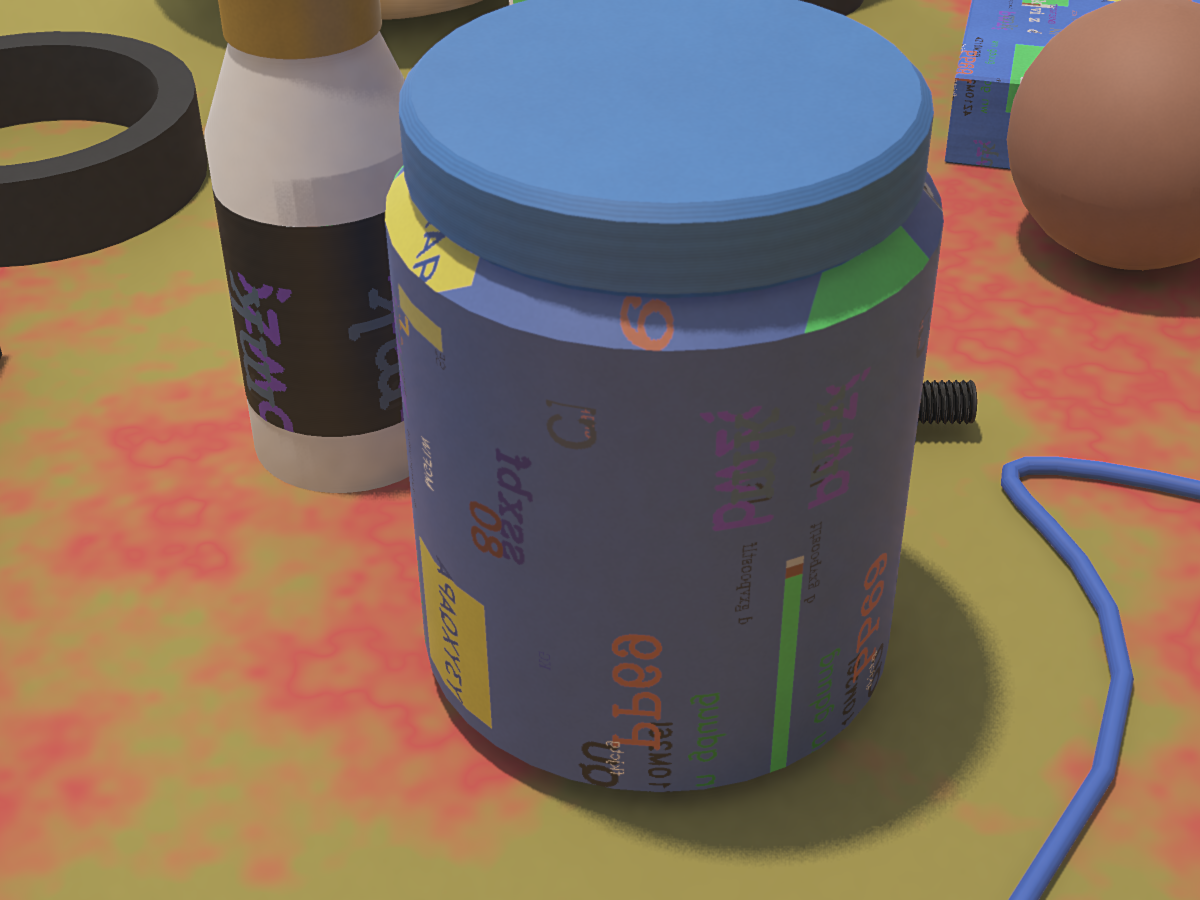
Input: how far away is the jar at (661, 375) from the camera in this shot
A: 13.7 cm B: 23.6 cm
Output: B: 23.6 cm
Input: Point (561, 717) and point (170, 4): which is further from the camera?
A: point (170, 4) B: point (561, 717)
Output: A: point (170, 4)
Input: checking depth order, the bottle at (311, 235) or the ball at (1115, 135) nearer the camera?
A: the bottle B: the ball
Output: A: the bottle
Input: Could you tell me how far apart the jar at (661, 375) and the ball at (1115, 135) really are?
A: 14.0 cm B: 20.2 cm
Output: B: 20.2 cm
